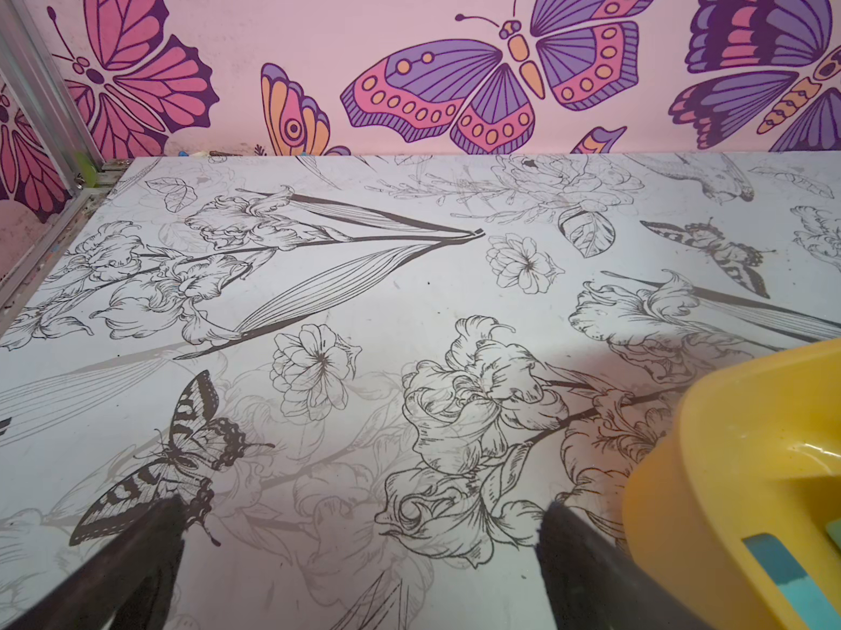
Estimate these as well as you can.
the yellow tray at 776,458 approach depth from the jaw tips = 7.0 cm
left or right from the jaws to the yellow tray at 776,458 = right
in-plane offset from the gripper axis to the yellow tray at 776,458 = right by 20.4 cm, down by 5.3 cm
